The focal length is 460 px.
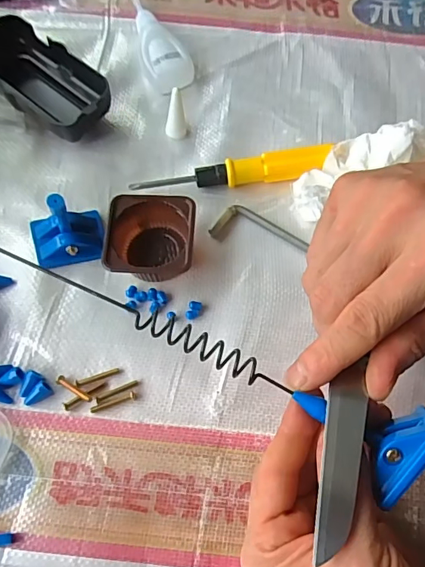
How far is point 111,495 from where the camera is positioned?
0.241 metres

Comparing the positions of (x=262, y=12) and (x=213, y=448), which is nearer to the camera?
(x=213, y=448)

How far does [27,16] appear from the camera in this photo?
1.434 ft

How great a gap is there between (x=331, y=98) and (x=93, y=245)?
0.692 feet

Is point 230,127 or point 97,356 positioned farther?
point 230,127

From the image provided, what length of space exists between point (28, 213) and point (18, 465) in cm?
16.7

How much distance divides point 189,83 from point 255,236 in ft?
0.455

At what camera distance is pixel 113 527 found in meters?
0.233

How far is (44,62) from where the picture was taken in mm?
392

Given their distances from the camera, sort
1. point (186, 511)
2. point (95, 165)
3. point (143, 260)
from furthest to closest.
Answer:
point (95, 165), point (143, 260), point (186, 511)

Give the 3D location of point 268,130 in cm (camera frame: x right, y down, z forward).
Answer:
(4.2, -10.5, 36.2)

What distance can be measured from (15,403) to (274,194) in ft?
0.709

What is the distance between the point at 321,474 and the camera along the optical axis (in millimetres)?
178

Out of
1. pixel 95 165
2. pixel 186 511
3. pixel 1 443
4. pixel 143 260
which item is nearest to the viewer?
pixel 186 511

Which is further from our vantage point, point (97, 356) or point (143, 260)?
point (143, 260)

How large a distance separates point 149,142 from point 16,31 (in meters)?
0.131

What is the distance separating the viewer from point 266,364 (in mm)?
276

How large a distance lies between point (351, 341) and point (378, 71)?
11.19 inches

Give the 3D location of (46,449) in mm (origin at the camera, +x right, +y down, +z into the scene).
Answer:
(-94, 97, 256)

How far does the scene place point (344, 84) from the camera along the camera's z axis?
38.4 centimetres

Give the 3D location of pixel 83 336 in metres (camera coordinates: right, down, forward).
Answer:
(-0.078, 0.036, 0.288)

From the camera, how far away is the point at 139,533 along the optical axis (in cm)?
23.1

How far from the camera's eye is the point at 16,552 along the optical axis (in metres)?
0.232
